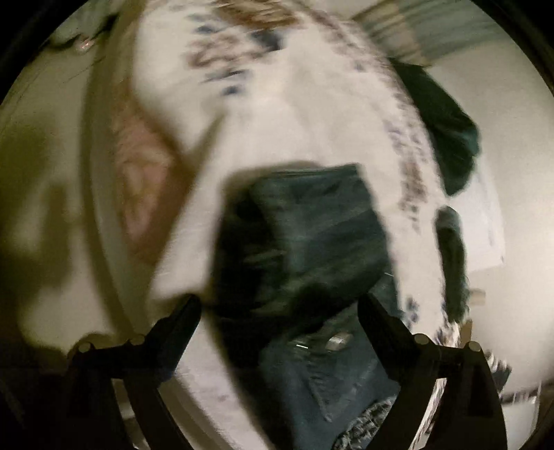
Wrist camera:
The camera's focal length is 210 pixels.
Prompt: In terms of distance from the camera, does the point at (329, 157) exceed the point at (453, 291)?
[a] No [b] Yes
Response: a

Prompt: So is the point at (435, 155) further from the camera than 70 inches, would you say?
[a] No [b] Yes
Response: a

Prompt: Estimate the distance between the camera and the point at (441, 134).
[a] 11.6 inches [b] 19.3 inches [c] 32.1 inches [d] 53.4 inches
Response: c

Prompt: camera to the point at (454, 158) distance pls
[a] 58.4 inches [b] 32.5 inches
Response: b

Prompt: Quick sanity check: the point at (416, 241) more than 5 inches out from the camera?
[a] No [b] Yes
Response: b

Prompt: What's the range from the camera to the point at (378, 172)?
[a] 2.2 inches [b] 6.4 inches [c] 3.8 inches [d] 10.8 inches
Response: d

